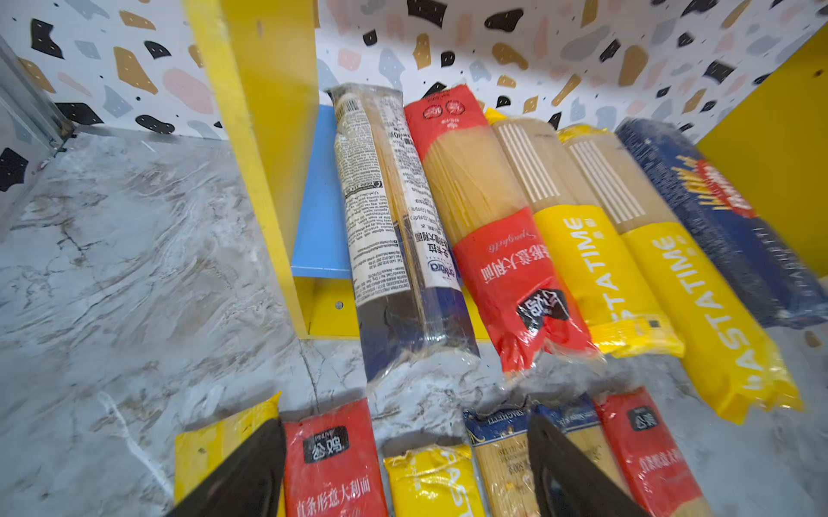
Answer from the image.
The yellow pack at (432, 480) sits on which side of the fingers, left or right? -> Right
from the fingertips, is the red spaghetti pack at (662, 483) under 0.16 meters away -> No
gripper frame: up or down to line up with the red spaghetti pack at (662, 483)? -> Down
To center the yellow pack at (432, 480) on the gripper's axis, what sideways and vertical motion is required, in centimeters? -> Right: 2.4 centimeters and down: 18.9 centimeters
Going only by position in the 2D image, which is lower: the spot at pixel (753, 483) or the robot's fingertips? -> The spot at pixel (753, 483)
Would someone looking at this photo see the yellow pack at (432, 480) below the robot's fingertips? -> Yes
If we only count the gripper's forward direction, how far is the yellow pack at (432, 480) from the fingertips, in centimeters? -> 9.6 centimeters
